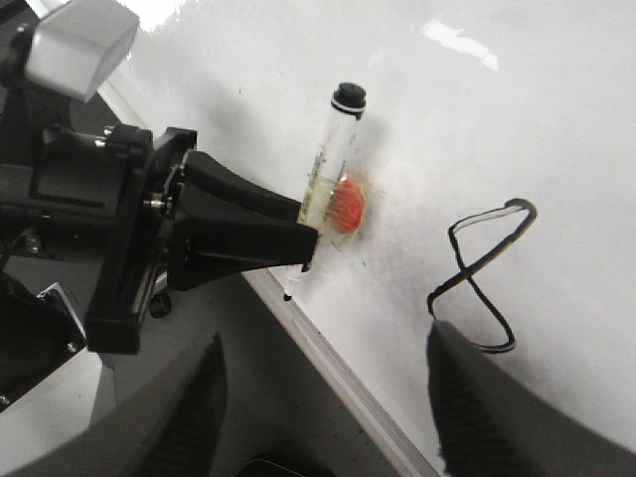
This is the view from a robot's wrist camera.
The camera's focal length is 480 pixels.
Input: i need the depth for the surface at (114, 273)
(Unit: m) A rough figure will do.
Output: 0.20 meters from the camera.
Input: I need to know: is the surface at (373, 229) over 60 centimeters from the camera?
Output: no
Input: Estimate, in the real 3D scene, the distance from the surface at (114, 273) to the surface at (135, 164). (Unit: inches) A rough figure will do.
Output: roughly 2 inches
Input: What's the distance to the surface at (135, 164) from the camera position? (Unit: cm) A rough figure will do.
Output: Approximately 22 centimeters.
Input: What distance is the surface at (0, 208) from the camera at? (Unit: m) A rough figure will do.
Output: About 0.21 meters.
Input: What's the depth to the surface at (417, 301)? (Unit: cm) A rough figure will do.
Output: The surface at (417, 301) sits about 25 centimeters away.
